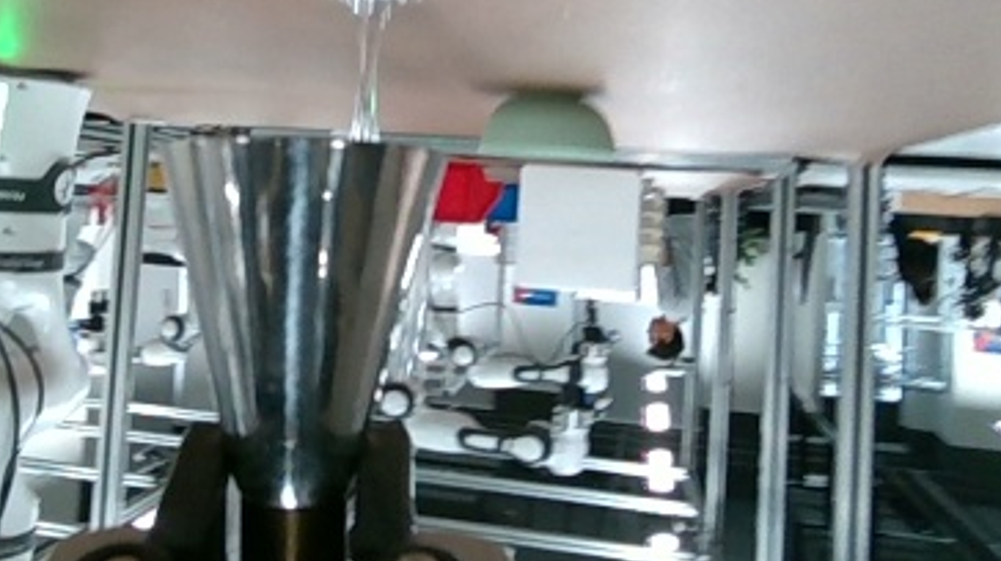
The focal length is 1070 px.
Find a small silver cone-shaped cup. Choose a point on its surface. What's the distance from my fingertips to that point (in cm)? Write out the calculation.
Where the fingertips would meet: pixel (294, 527), depth ≈ 16.4 cm
Small silver cone-shaped cup: pixel (301, 224), depth ≈ 13.5 cm
Forward = object depth - fingertip depth = 13.5 - 16.4 = -2.9 cm
Right of the fingertips ≈ 0.3 cm
Down from the fingertips ≈ -5.0 cm
Total distance = √(forward² + right² + down²) = √((-2.9)² + 0.3² + (-5.0)²) = 5.8 cm
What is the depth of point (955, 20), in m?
0.550
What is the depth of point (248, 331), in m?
0.138
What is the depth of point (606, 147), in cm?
100.7
